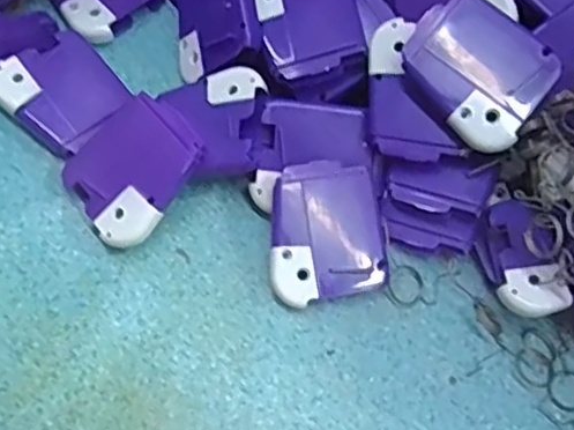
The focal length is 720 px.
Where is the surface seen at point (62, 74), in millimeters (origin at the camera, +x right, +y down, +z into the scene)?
(-109, -68, 352)

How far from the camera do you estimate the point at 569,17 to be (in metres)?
0.316

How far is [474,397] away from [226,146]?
15.6 centimetres

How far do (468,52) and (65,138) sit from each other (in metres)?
0.189

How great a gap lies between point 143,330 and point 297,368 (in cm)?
7.0

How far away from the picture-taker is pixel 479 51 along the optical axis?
1.010 ft

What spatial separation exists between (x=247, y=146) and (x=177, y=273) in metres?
0.066

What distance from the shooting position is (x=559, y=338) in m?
0.325

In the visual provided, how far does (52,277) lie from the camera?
1.067 feet

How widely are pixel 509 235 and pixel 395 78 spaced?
86mm

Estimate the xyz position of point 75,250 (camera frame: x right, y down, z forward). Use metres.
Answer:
(-0.097, 0.016, 0.332)

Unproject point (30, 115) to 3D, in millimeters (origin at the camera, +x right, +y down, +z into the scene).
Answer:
(-123, -48, 349)

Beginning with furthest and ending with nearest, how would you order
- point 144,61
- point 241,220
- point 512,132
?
point 144,61, point 241,220, point 512,132

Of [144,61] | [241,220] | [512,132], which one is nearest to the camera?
[512,132]

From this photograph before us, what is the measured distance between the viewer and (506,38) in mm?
307

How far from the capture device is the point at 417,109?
0.317m

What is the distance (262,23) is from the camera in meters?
0.343

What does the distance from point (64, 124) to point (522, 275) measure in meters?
0.222

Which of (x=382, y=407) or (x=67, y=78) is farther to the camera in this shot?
(x=67, y=78)

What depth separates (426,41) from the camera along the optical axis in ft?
1.019

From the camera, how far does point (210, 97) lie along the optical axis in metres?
0.339

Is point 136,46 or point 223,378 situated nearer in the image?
point 223,378
